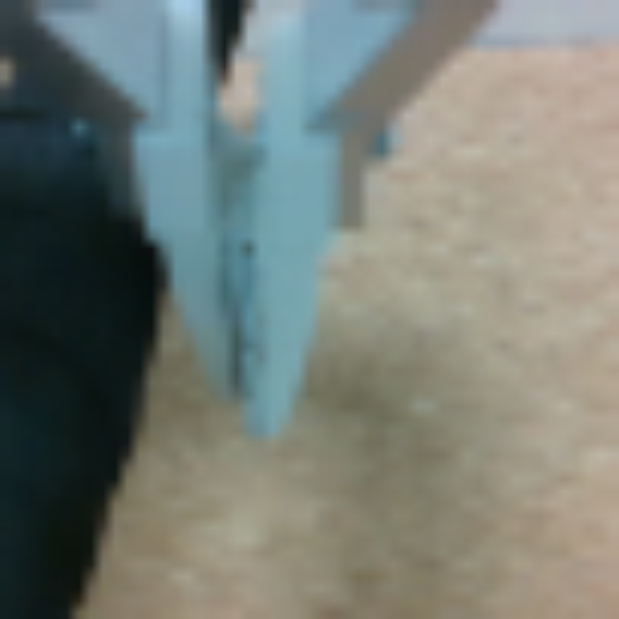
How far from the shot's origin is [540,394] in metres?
0.330

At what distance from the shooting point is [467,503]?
30.8 centimetres

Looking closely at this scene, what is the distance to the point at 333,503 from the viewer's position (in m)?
0.313

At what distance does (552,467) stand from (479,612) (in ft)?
0.147

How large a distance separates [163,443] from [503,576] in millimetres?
96

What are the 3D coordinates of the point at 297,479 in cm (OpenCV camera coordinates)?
(-0.3, 4.3, 31.9)

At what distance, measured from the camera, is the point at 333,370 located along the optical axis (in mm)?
345

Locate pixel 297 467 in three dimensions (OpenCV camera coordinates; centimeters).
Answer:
(-0.3, 4.0, 32.2)

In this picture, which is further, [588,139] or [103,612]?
[588,139]

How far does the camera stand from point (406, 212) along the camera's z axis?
387 mm

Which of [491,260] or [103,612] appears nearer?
[103,612]

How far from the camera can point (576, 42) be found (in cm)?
43.5

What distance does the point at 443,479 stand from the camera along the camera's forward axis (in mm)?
314

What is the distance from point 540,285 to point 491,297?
14mm

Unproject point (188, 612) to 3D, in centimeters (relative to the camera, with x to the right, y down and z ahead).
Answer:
(-2.8, 7.1, 29.5)

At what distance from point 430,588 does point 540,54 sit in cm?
21.1

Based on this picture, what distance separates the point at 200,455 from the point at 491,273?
0.326ft

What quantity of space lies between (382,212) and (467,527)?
119mm

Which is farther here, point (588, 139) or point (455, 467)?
point (588, 139)

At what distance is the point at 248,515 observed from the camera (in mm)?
314

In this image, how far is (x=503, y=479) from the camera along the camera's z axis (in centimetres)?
31.2
